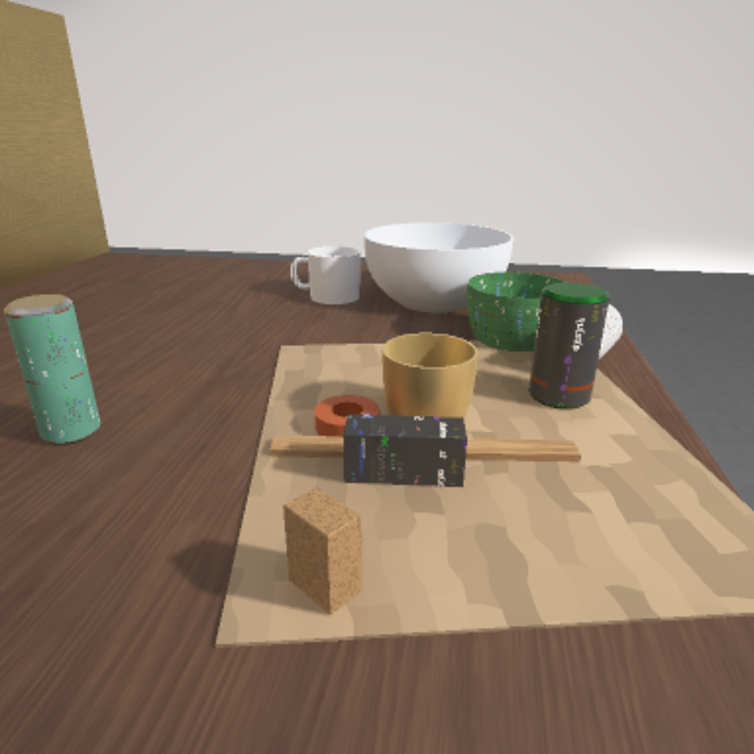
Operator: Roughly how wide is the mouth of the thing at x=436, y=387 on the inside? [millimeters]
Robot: 87 mm
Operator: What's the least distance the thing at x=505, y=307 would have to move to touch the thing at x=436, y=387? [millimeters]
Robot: 159 mm
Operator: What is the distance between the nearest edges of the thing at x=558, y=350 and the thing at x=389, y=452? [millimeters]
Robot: 153 mm
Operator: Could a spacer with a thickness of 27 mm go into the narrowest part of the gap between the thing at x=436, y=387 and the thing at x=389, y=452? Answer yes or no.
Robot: yes
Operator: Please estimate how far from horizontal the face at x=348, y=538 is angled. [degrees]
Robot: 89°
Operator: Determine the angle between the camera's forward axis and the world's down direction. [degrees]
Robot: 65°
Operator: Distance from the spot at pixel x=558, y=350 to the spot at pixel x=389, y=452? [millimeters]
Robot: 224 mm
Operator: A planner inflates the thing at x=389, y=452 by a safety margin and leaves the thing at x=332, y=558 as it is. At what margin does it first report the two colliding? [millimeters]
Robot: 91 mm
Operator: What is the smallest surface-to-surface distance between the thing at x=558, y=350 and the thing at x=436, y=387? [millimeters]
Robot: 78 mm
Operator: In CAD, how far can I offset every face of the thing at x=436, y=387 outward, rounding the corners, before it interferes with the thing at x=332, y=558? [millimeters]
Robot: 179 mm
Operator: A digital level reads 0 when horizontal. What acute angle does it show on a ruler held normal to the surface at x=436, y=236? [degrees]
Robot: 5°
